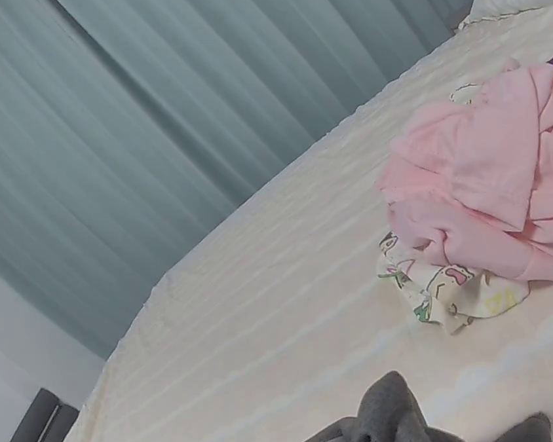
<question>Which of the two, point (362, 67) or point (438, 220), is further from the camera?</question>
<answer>point (362, 67)</answer>
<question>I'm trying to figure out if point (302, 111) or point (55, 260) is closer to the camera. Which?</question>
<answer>point (302, 111)</answer>
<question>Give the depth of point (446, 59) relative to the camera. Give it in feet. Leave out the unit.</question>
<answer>2.7</answer>
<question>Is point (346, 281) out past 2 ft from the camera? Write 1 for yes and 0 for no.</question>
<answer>0</answer>
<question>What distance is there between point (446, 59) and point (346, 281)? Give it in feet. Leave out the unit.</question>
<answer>2.6</answer>
